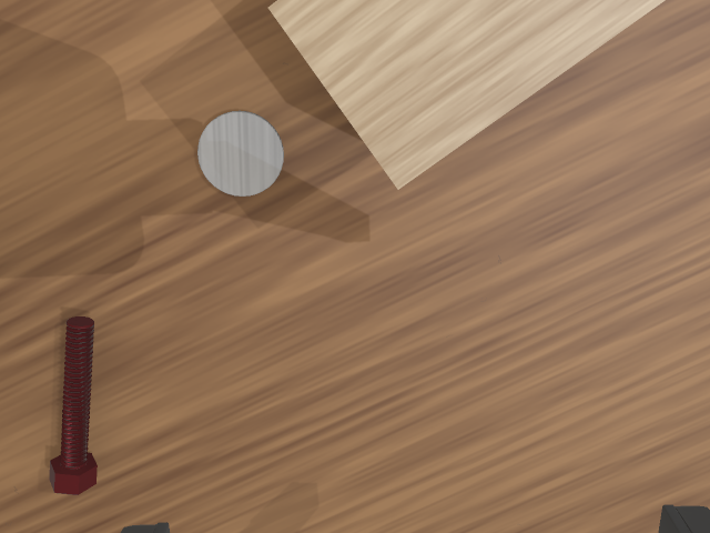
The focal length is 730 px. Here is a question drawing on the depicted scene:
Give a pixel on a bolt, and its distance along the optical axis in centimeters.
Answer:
(75,412), 21.9 centimeters

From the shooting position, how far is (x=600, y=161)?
0.694 feet

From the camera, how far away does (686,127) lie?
20.9cm

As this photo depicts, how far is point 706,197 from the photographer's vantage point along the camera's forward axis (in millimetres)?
216

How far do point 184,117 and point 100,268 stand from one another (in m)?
0.052

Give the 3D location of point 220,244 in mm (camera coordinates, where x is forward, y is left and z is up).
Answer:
(214, 40, 6)

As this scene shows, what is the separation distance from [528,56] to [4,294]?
16.3 cm

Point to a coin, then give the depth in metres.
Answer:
(241, 153), 0.204 metres

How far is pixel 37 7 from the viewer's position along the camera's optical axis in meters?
0.192

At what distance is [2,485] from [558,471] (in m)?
0.183

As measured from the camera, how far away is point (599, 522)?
0.252 metres

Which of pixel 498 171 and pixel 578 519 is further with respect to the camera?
pixel 578 519

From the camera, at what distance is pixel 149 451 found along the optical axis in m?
0.235

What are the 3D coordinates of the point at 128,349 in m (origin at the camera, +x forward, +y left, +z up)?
(0.223, 0.069, -0.025)

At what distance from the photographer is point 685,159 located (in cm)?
21.2

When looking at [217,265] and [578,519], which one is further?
[578,519]

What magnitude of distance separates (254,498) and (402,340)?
0.243 feet

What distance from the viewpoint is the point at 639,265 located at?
222mm
